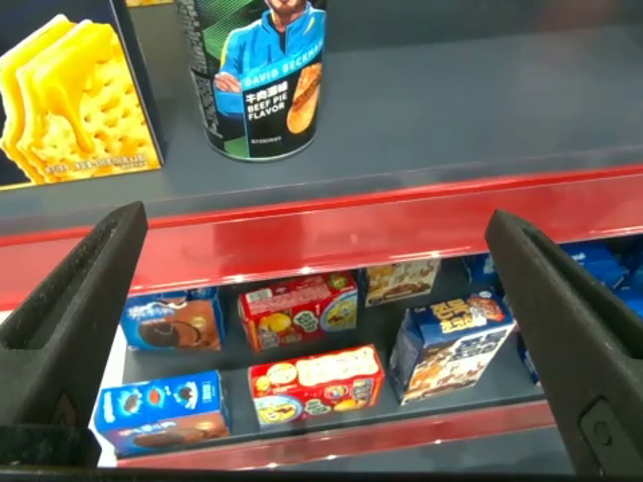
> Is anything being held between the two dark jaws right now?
No, they're empty
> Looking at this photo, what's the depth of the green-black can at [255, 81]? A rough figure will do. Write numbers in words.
Two hundred millimetres
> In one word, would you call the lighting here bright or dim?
Bright
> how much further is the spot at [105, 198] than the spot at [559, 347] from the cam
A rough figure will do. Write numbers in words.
One hundred eleven millimetres
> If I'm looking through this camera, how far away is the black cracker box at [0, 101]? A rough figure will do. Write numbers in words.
One hundred seventy-nine millimetres
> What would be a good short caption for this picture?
Gripper facing shelves of packaged snacks
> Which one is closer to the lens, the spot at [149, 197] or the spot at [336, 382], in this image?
The spot at [149, 197]
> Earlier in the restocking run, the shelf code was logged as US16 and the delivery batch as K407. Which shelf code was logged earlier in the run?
US16
